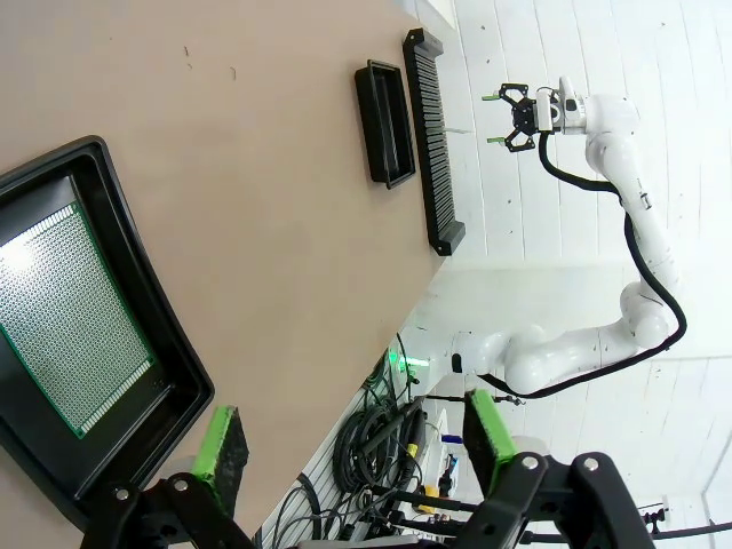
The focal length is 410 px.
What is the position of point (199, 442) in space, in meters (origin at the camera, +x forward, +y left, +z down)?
(0.284, 0.127, 0.124)

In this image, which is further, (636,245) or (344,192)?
(636,245)

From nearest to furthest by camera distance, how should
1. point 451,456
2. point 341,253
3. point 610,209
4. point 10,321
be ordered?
point 10,321
point 341,253
point 451,456
point 610,209

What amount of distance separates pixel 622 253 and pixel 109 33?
2136 millimetres

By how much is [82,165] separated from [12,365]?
0.381 feet

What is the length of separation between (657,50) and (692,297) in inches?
50.54

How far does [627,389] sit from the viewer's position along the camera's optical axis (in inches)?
81.30

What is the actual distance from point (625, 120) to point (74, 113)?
34.99 inches

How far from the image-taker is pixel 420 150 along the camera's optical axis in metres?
0.79

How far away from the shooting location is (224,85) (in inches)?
12.10

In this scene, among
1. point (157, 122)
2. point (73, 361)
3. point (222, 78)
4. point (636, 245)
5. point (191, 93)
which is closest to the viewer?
point (73, 361)

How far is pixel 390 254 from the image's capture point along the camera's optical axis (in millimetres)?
653

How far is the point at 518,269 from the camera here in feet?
6.41

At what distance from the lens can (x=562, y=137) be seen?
1.77 meters

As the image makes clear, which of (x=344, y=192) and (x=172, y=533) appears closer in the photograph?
(x=172, y=533)

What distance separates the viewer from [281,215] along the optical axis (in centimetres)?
39.0

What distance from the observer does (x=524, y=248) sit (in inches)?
78.00

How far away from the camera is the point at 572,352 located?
879mm

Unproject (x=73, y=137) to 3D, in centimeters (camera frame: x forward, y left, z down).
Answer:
(19.0, 17.2, -8.4)

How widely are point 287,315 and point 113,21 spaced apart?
302mm

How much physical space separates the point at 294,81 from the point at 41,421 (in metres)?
0.38

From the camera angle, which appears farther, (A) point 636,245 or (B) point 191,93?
(A) point 636,245

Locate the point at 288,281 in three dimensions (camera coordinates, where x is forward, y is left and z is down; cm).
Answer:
(40.2, 7.5, 0.2)
